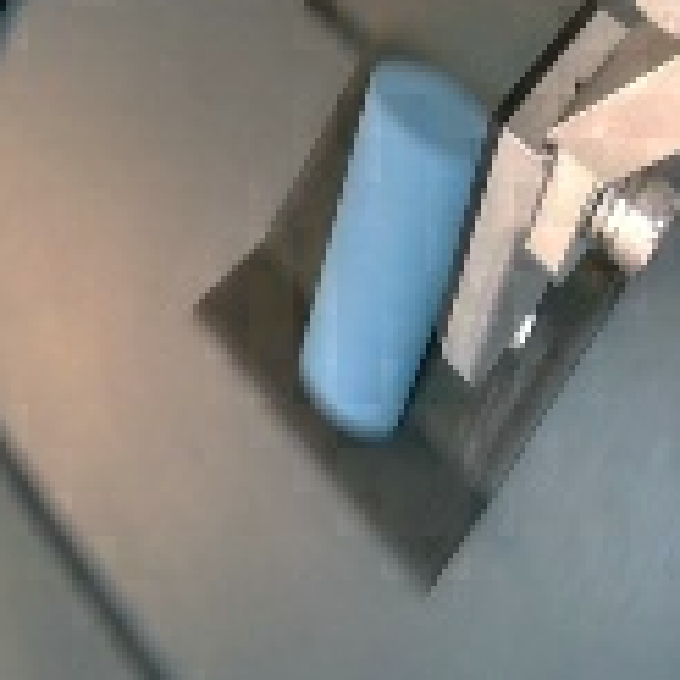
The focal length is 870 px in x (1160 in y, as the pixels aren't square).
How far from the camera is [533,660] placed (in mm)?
338

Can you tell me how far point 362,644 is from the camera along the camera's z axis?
0.36 m

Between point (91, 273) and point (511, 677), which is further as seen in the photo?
point (91, 273)

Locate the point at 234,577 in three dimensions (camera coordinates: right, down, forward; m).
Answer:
(-0.046, 0.077, 0.377)

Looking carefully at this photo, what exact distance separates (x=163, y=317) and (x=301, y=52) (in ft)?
0.35

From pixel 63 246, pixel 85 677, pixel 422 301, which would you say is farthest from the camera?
pixel 63 246

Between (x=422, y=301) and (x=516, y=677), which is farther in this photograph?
(x=516, y=677)

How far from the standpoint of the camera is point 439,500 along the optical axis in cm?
32.9

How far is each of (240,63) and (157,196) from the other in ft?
0.19

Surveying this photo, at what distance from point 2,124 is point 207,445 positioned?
163mm

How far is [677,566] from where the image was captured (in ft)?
1.06

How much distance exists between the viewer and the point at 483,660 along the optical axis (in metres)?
0.34

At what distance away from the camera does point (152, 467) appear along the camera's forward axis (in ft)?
1.27

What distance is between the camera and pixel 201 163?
37.7cm

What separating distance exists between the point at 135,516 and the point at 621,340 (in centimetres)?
21.4

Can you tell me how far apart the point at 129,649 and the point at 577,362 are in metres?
0.22

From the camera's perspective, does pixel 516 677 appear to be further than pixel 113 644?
No

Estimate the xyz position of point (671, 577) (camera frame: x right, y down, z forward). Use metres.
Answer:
(0.115, 0.062, 0.323)

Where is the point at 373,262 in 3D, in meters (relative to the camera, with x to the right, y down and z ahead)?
(0.010, -0.019, 0.287)

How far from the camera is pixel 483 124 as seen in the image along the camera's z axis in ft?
0.89

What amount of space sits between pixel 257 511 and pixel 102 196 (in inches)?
5.19

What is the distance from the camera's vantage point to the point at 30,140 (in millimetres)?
407

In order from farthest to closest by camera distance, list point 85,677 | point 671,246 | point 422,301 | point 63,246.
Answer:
point 63,246 → point 85,677 → point 671,246 → point 422,301
